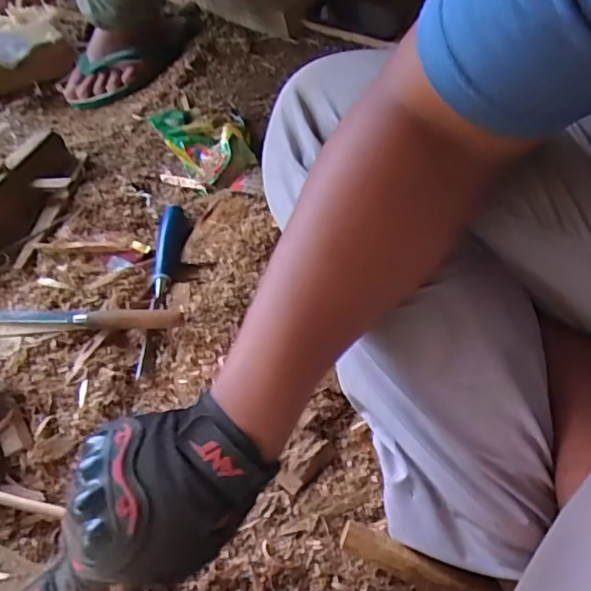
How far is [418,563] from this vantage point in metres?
0.411

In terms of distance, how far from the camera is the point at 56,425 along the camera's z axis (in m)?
0.496

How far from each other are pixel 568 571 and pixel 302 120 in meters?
0.347

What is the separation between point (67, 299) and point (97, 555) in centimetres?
34.7

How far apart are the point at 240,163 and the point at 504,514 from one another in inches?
20.32

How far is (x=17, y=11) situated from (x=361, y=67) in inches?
32.99

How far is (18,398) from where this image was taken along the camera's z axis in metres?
0.511

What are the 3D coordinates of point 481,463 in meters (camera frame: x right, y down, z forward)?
(0.124, 0.112, 0.375)

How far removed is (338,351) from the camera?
35.4 cm

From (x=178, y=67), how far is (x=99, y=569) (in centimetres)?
80.6

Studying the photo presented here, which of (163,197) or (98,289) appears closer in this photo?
(98,289)

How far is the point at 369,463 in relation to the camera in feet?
1.564

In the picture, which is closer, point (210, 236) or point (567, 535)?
point (567, 535)

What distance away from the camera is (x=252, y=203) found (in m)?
0.662

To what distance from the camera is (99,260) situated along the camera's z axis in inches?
24.89

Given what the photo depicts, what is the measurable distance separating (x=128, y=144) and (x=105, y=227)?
18.1 cm

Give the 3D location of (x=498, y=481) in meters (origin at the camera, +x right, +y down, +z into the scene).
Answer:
(0.134, 0.123, 0.372)

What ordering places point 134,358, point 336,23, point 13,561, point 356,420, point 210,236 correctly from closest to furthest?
point 13,561 → point 356,420 → point 134,358 → point 210,236 → point 336,23

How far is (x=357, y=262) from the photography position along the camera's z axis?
1.124 ft

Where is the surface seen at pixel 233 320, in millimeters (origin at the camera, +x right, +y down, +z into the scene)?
(-64, 25, 573)

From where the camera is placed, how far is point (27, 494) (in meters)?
0.474

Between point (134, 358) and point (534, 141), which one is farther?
point (134, 358)

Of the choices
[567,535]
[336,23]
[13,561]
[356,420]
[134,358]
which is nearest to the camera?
[567,535]
